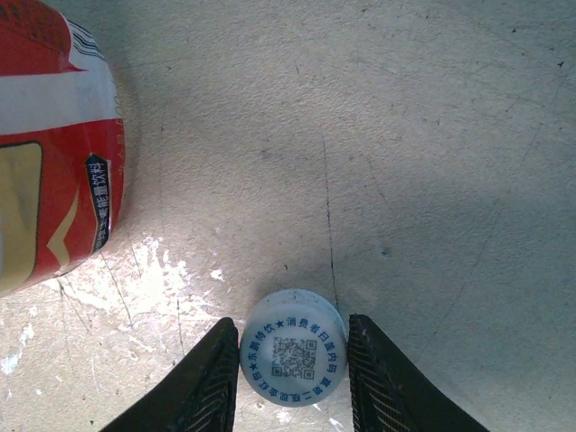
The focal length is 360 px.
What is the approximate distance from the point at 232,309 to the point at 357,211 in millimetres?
47

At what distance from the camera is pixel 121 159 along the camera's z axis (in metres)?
0.097

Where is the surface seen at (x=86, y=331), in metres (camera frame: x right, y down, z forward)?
(-0.063, 0.036, 0.110)

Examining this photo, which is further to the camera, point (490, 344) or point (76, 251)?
point (490, 344)

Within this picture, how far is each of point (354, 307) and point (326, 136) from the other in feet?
0.165

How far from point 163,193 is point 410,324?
0.082m

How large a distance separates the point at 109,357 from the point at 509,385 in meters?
0.122

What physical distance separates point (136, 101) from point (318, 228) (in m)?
0.064

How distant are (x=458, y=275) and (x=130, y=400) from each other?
108 millimetres

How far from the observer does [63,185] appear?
0.075 metres

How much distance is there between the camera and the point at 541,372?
0.339 ft

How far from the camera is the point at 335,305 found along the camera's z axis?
0.105 meters

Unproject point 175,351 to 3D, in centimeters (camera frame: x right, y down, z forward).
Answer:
(-3.5, 4.2, 10.9)

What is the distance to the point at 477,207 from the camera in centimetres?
9.9

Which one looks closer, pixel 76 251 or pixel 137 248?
pixel 76 251

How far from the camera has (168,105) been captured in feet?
0.333

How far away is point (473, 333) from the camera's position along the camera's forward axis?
103 millimetres

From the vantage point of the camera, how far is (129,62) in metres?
0.101

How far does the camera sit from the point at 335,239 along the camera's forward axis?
0.103 metres

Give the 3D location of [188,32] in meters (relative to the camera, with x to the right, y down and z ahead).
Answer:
(-0.028, -0.052, 0.099)

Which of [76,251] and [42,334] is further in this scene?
[42,334]
